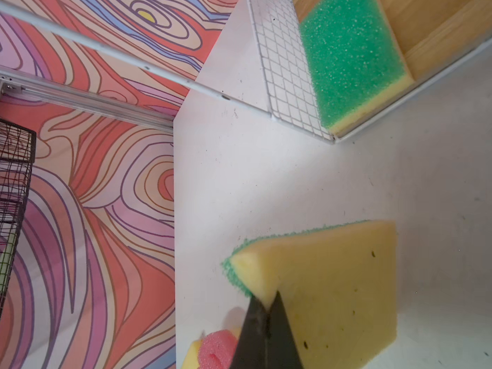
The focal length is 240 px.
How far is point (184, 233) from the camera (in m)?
0.492
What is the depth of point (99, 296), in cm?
46.5
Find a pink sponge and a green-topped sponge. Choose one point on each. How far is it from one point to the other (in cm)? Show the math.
Pink sponge: pixel (217, 349), depth ≈ 27.2 cm
Green-topped sponge: pixel (360, 73), depth ≈ 17.3 cm
Offset in the image plane ≈ 28.7 cm
Depth offset = 27.2 - 17.3 = 9.9 cm
Straight-line distance = sqrt(offset in the image plane^2 + depth offset^2) = sqrt(28.7^2 + 9.9^2) = 30.4 cm
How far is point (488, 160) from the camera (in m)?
0.135
